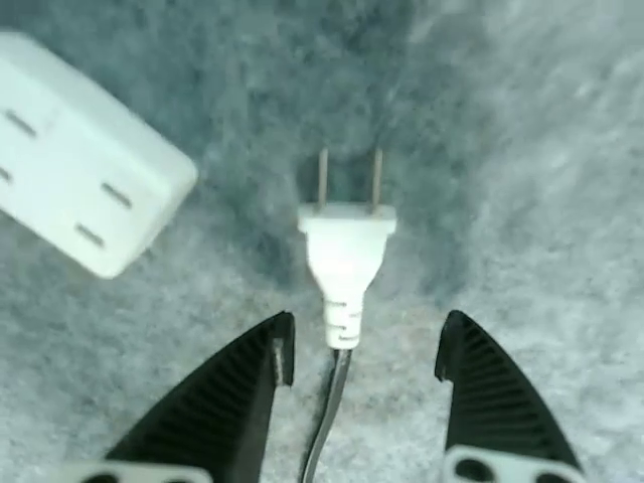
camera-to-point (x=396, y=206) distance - 117 millimeters
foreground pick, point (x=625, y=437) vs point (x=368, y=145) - point (x=368, y=145)
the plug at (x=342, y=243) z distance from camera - 106 millimeters
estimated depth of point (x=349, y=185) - 114 millimeters
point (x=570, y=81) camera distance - 104 millimeters
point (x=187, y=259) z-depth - 123 millimeters
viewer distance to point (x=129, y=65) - 103 millimeters
